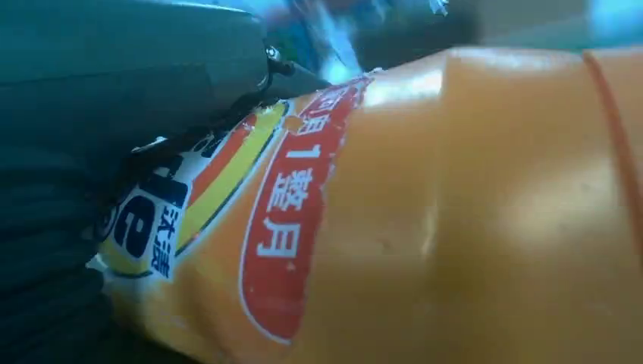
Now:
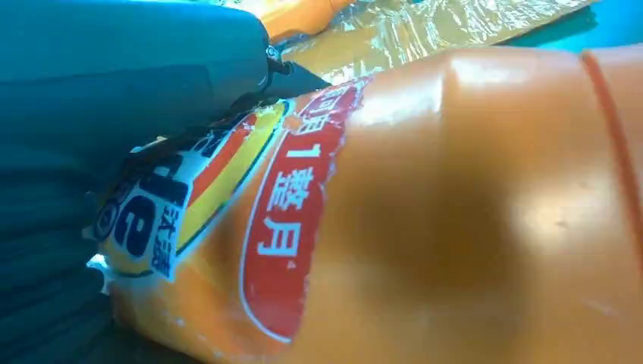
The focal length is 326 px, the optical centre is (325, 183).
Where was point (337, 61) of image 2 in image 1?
hidden
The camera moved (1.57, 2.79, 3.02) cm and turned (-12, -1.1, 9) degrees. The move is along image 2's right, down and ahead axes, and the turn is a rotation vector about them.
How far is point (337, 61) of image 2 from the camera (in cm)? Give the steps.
In image 1: hidden, so can't triangulate
Depth ~ 33.7 cm
